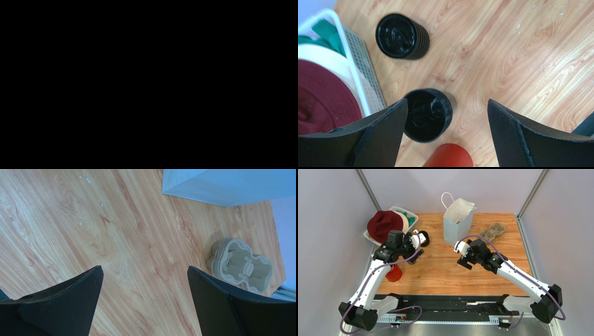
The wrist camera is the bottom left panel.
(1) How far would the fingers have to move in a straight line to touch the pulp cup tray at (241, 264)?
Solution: 33.8 cm
